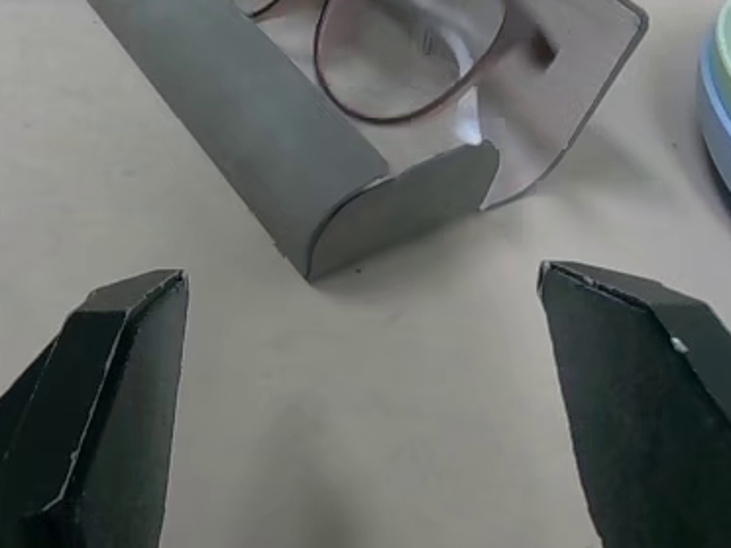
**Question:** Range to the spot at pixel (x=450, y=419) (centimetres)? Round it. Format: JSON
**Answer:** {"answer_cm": 16}

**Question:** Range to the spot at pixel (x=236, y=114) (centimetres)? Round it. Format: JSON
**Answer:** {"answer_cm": 16}

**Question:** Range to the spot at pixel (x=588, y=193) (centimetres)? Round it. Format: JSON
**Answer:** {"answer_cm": 22}

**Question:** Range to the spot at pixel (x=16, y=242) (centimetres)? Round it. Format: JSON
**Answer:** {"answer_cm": 15}

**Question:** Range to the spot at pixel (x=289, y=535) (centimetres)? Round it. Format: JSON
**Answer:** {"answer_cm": 13}

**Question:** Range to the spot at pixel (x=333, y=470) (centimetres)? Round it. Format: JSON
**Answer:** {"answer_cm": 14}

